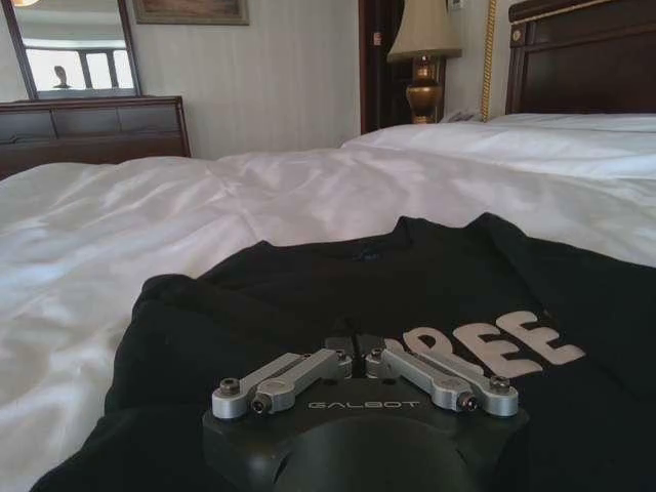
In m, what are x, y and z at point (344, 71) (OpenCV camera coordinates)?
(0.129, -1.584, 3.534)

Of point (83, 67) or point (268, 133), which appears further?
point (268, 133)

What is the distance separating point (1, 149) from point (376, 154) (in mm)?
2422

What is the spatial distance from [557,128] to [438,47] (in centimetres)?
151.8

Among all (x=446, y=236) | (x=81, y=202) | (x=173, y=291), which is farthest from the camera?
(x=81, y=202)

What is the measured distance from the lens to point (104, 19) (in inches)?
107.03

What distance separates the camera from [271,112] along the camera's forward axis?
3389mm

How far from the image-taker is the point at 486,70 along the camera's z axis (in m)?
2.252

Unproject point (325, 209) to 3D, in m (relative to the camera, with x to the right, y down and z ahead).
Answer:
(-0.007, -0.061, 0.589)

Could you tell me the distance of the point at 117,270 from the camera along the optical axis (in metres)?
0.430

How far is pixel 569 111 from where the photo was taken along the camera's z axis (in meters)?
1.842

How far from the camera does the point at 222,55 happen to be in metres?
3.116

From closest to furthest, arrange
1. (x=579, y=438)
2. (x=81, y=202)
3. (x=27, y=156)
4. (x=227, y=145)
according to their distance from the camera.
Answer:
(x=579, y=438) → (x=81, y=202) → (x=27, y=156) → (x=227, y=145)

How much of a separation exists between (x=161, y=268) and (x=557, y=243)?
16.03 inches

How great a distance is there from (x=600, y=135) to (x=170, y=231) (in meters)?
0.871

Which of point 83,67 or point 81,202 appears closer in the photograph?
point 81,202

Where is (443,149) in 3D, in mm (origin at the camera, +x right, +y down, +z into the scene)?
(335, -304, 1196)

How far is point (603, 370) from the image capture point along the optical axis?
0.793 feet

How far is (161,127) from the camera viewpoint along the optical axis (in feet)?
8.694

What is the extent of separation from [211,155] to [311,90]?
1.018m

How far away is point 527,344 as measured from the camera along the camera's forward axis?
0.268m

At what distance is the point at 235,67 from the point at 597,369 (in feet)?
11.245

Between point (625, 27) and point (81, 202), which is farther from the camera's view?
point (625, 27)
